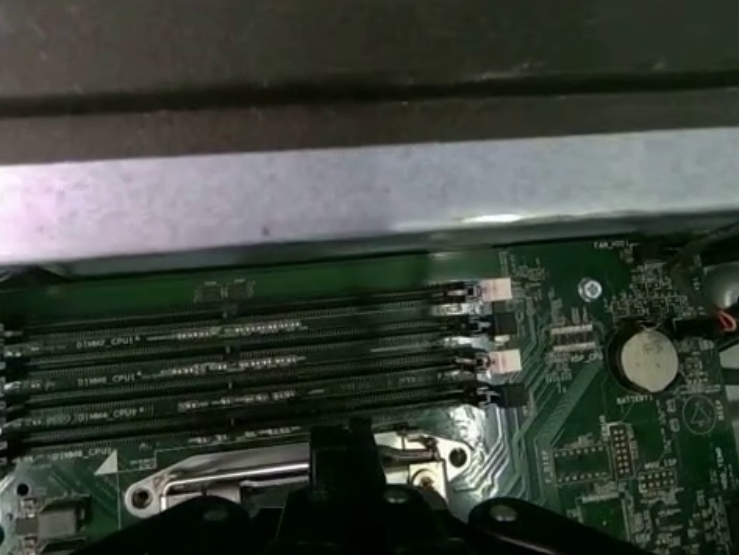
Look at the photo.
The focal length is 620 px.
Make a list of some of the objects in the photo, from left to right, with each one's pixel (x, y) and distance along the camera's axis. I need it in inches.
black memory slot: [82, 418], 6.9 in
black memory slot: [253, 368], 7.2 in
black memory slot: [303, 411], 7.2 in

